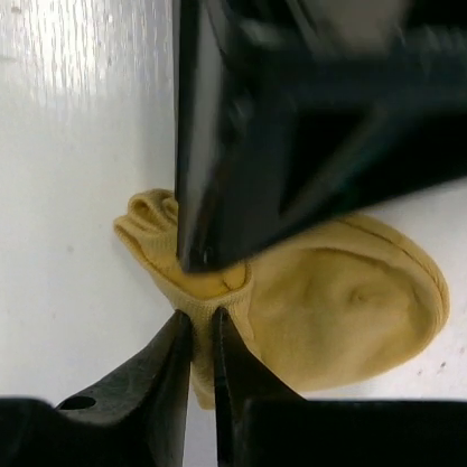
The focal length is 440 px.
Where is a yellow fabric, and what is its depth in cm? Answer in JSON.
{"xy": [341, 302], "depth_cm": 15.0}
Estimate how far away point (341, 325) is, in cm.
15.1
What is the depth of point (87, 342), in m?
0.163
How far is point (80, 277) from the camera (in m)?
0.156
